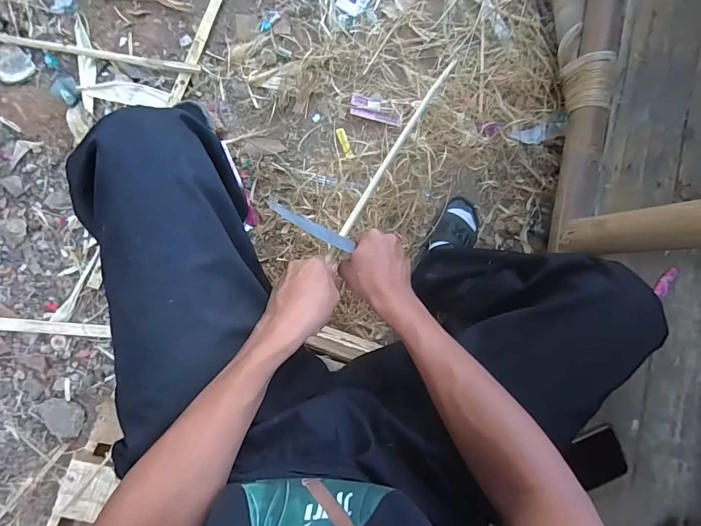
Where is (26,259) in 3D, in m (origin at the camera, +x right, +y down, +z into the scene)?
(-0.641, -0.008, 0.728)

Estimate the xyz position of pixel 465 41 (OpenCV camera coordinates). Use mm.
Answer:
(267, -519, 907)

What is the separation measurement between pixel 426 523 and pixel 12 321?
2.726ft

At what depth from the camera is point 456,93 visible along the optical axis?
899 mm

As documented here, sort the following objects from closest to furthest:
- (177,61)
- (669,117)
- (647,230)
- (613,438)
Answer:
(647,230)
(613,438)
(669,117)
(177,61)

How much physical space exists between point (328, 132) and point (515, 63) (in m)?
0.479

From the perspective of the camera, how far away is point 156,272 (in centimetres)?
32.8

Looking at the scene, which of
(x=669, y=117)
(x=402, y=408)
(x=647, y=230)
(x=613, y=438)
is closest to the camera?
(x=402, y=408)

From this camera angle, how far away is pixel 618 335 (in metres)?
0.416

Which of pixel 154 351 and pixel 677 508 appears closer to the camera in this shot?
pixel 154 351

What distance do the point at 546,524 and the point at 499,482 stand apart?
0.053m

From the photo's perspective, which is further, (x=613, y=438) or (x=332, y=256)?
(x=613, y=438)

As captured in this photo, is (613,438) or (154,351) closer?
(154,351)

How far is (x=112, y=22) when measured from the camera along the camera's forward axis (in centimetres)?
76.6

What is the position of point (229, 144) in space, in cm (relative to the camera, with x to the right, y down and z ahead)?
(-26.1, -25.4, 80.2)

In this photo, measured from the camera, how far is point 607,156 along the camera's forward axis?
0.677 metres

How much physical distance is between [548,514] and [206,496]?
0.856 feet

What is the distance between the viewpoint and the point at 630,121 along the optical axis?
2.229 feet

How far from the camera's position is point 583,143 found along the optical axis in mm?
675

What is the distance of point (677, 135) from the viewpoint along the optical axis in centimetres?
69.5

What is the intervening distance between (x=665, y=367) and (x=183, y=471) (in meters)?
0.739

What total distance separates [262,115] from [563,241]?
641mm

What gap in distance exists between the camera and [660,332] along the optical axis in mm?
421
